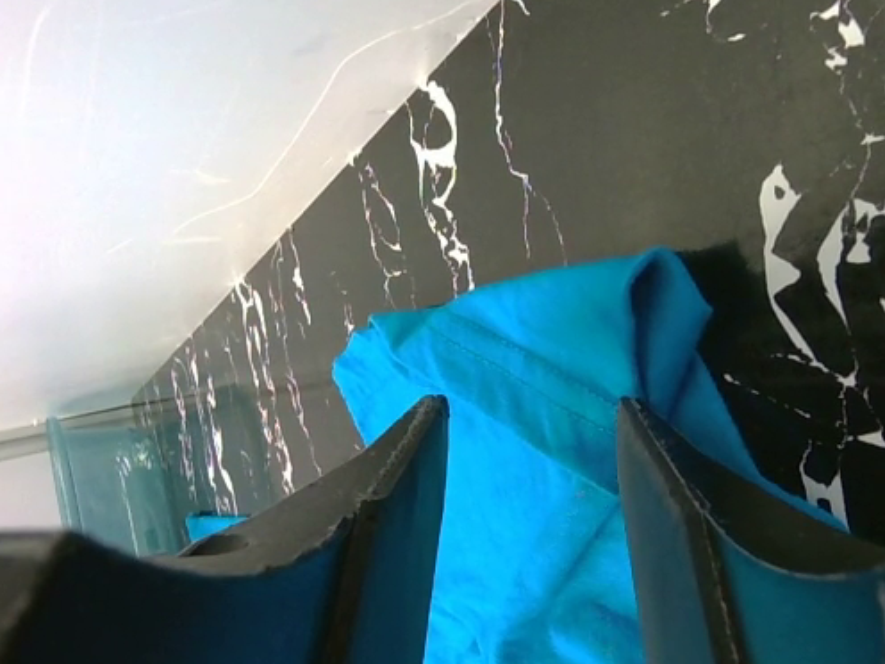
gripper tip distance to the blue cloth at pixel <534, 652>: 3 inches
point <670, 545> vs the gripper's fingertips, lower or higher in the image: lower
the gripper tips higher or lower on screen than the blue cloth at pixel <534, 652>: higher
